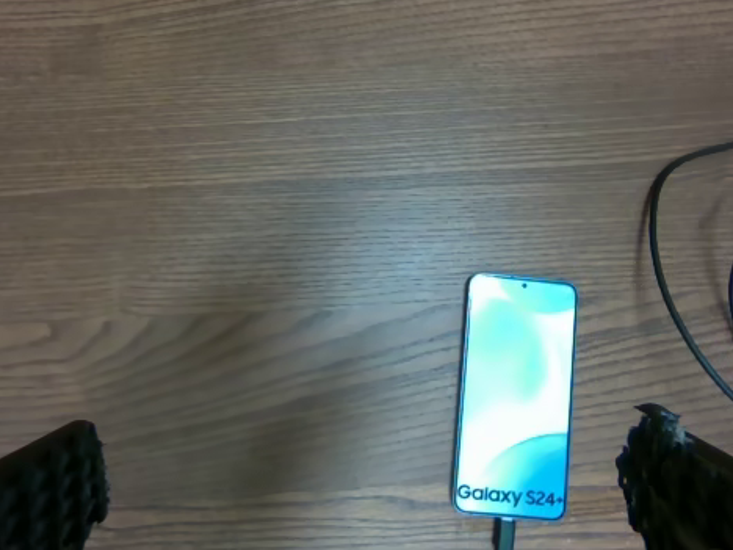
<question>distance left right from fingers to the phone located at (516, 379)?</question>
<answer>11.2 centimetres right.</answer>
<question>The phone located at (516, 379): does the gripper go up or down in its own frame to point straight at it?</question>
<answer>Down.</answer>
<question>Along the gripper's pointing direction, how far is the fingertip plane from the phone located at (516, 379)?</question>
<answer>Around 20.3 centimetres.</answer>
